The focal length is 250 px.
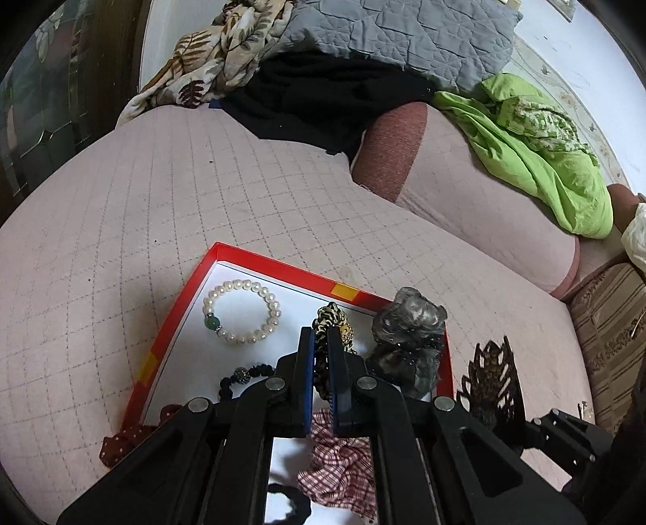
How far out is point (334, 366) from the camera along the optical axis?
9.0cm

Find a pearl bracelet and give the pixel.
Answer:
(241, 311)

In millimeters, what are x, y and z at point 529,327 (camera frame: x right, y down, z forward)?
(433, 119, 371)

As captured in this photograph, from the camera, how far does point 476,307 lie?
1.130 feet

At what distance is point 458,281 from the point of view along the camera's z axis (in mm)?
368

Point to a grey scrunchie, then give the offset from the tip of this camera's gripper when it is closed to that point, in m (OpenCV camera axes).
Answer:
(408, 335), offset (0.077, 0.023, 0.074)

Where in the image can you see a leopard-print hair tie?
[325, 328]

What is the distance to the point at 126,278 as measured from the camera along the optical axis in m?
0.192

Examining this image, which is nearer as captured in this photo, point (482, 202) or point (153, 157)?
point (153, 157)

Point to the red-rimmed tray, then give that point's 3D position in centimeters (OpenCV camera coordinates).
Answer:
(184, 299), at (-11.4, 2.4, 18.4)

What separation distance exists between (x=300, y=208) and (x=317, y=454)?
29.9cm

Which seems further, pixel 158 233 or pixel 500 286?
pixel 500 286

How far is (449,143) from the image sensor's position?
0.412 meters

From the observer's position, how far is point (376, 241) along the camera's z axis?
359 mm

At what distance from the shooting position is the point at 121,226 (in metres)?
0.223

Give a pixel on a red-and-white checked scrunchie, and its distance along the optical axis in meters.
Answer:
(337, 469), 0.126 meters

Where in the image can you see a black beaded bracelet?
(242, 376)

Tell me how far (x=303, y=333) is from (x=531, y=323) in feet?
1.766

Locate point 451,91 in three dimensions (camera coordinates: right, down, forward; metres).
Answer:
(0.312, -0.429, 0.421)

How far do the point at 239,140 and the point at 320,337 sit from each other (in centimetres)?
41.1

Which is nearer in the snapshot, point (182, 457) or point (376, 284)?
point (182, 457)

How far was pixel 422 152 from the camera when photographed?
1.380 ft

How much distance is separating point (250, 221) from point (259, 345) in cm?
16.1
